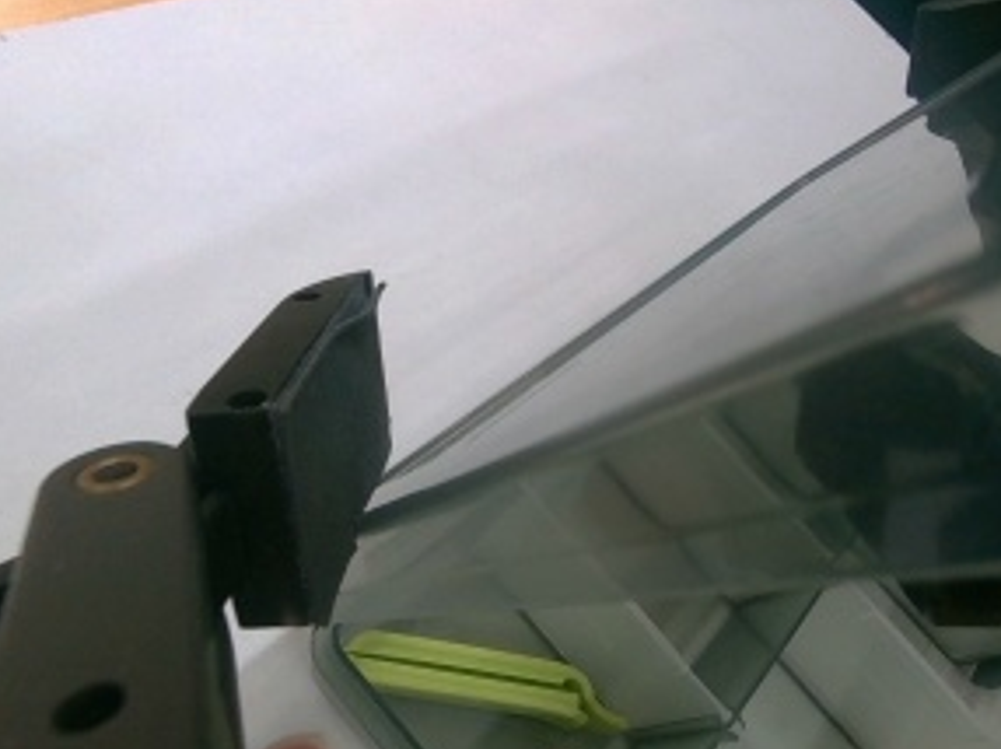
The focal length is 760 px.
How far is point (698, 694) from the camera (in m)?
0.15
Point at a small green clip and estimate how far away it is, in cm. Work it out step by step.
Location: (477, 677)
Endpoints: (481, 705), (492, 650)
Size in pixels = sqrt((492 - 481)**2 + (705 - 650)**2) = 56 px
Actual size ~ 1.1 cm
Distance = focal length * actual size / size in pixels = 760 * 1.1 / 56 = 14.9 cm
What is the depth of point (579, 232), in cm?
25.3
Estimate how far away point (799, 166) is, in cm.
32.1
